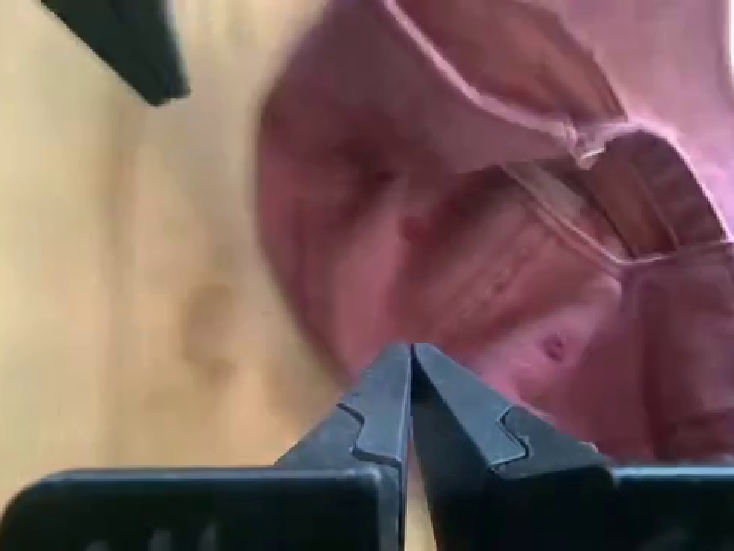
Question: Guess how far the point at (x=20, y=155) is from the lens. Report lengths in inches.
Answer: Roughly 6.0 in from the viewpoint.

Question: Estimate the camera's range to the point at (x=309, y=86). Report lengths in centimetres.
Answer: Roughly 15.5 cm from the viewpoint.

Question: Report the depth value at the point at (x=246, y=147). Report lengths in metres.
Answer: Around 0.167 m.

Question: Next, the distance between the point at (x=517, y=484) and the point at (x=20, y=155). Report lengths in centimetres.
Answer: I get 16.8 cm.

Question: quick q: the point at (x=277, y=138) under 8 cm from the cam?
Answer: no

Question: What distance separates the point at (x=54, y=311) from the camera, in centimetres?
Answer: It's about 14.2 cm away.

